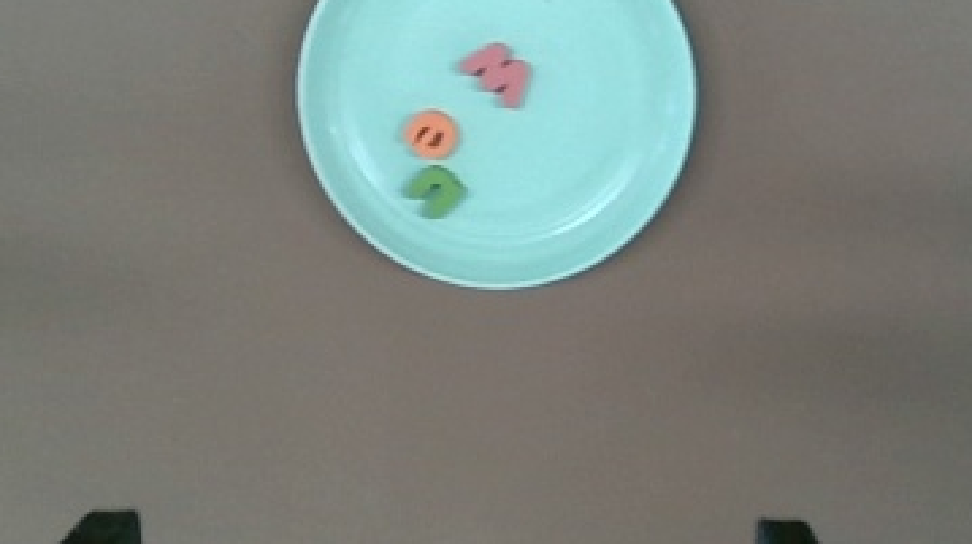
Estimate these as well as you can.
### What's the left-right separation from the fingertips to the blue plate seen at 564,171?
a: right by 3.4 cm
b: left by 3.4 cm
a: right by 3.4 cm

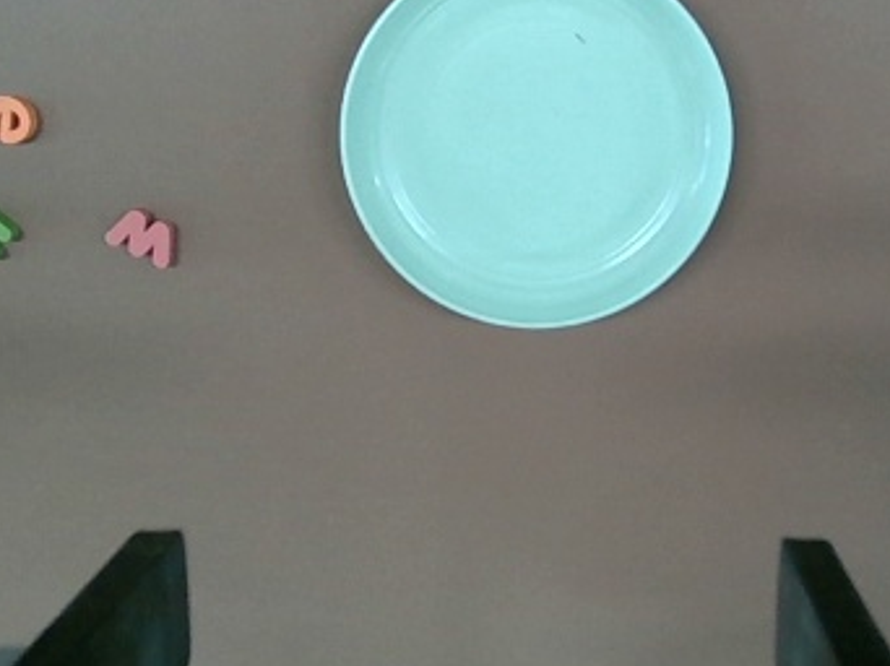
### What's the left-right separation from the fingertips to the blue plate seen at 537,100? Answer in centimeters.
Right by 0.3 cm.

